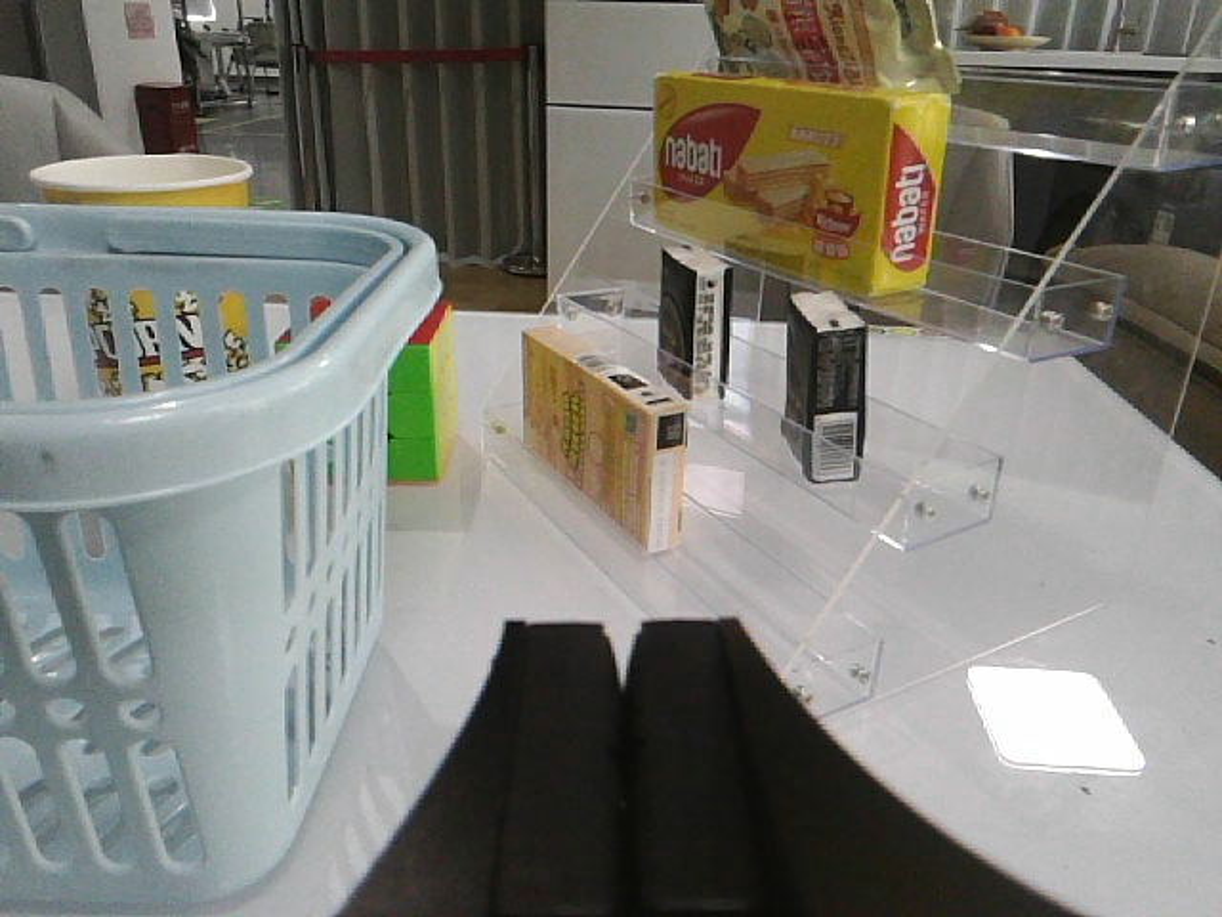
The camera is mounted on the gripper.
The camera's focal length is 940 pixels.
1. To pick up the yellow box at column 812, row 180, how wide is it across (cm)? Format: JSON
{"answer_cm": 9}
